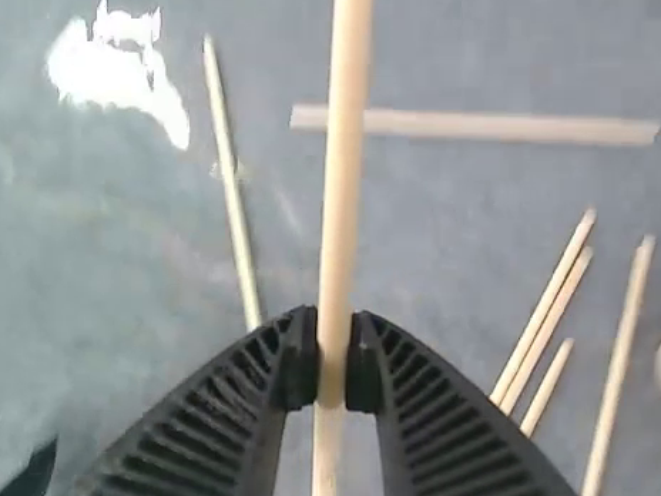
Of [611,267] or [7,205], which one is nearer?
[611,267]

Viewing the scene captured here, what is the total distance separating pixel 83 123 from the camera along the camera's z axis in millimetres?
384

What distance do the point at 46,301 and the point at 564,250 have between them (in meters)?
0.272

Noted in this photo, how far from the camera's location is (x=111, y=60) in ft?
1.283

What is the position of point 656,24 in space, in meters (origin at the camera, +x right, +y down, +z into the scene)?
(0.177, -0.122, 0.335)

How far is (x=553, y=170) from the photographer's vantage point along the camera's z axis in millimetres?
325

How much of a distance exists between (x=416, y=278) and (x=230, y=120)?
0.139m

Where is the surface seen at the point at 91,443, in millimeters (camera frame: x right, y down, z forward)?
(-116, 96, 332)

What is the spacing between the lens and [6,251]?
370 millimetres

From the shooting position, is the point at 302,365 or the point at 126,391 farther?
the point at 126,391

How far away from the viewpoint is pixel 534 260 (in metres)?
0.315

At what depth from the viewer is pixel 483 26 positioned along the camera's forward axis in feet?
1.158

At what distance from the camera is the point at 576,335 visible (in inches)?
11.89

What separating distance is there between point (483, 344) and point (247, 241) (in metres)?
0.133

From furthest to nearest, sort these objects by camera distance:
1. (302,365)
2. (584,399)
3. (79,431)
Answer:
(79,431)
(584,399)
(302,365)

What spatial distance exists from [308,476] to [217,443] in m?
0.229

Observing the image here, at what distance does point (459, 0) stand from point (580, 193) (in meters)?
0.132

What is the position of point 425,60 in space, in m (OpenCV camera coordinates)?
(0.053, -0.105, 0.354)

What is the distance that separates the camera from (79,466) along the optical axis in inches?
13.02

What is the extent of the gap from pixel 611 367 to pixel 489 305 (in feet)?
0.206

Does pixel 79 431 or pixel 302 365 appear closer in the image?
pixel 302 365

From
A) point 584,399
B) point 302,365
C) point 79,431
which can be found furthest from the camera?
point 79,431

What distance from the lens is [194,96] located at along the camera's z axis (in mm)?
374
